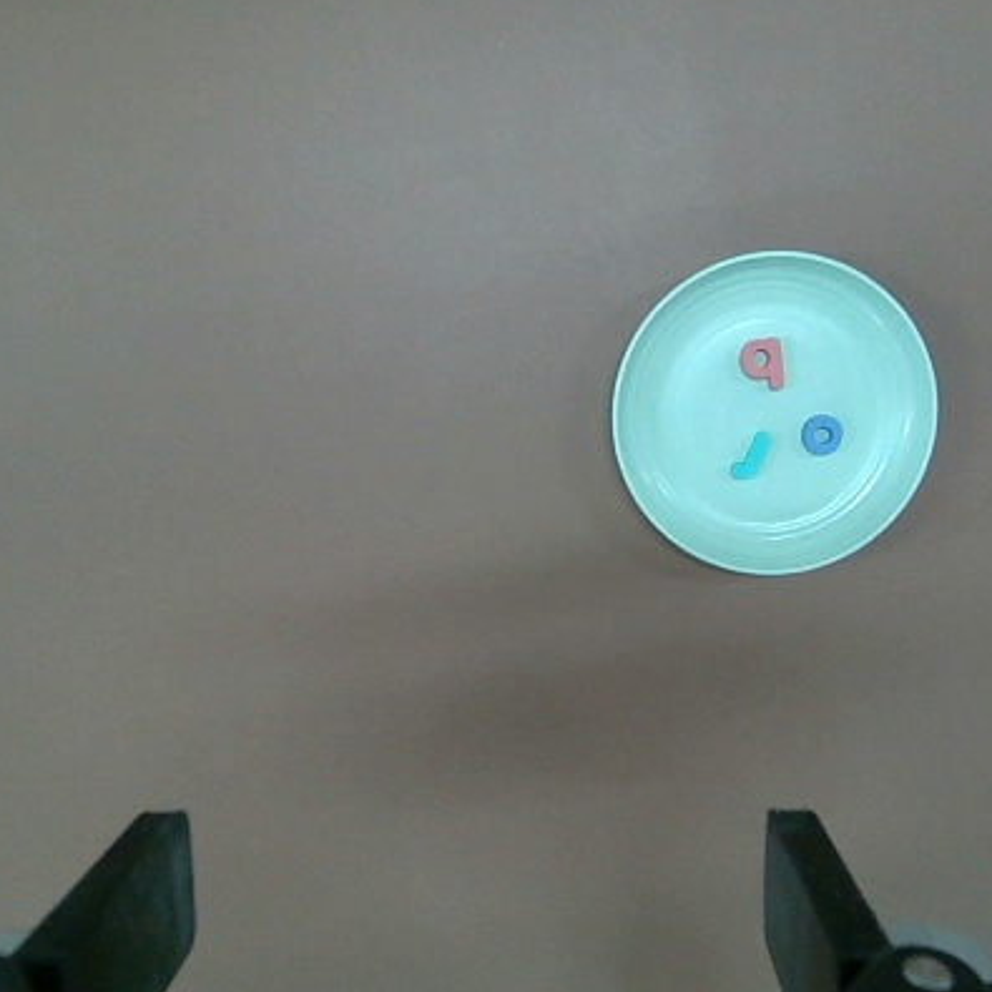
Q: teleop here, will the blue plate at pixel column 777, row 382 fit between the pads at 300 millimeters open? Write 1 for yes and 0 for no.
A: 1
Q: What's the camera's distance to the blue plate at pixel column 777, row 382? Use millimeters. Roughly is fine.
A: About 609 millimeters.
